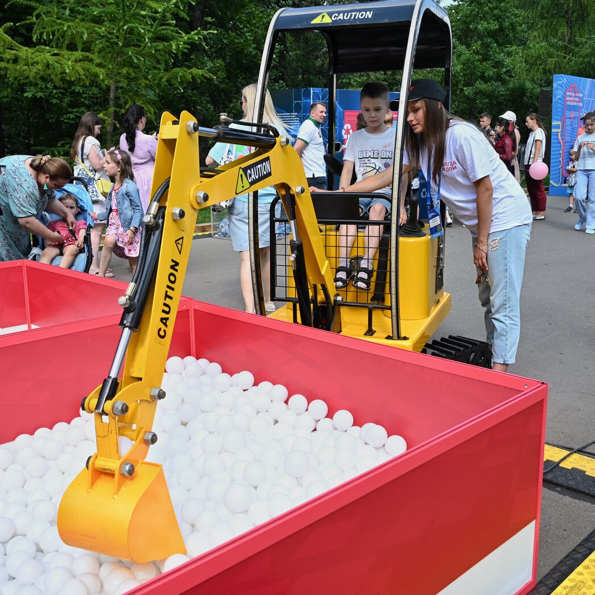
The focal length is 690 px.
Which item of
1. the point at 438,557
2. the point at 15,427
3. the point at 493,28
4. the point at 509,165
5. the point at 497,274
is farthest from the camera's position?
the point at 493,28

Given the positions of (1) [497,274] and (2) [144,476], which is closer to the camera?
(2) [144,476]

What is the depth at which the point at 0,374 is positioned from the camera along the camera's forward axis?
11.2 feet

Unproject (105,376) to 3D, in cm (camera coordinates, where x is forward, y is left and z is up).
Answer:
(389, 108, -44)

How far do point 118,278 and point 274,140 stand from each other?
234 inches

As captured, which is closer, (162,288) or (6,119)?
(162,288)

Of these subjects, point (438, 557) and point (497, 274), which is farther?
point (497, 274)

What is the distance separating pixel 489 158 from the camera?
4161 millimetres

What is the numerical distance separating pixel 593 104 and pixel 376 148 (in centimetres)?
1651

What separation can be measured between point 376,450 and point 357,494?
145 cm

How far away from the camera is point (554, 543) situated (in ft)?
10.4

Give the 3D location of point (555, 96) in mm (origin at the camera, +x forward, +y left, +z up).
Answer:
(17461, -6509, 5073)

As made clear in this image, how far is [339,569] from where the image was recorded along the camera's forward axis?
1922 mm

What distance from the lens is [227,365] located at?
4.16 meters

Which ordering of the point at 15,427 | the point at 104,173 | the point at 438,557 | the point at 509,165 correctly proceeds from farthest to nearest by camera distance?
the point at 509,165 > the point at 104,173 > the point at 15,427 > the point at 438,557

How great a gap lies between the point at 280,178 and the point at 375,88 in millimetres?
1666

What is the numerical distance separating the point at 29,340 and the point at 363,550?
2.23 m

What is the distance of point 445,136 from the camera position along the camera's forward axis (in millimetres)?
4083

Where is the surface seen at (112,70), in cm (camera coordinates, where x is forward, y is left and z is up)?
(1174, 317, 390)

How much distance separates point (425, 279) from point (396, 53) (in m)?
1.99

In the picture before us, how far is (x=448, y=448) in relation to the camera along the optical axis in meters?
2.17

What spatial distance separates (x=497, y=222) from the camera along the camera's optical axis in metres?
4.25

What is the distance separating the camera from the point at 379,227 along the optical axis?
4609 millimetres
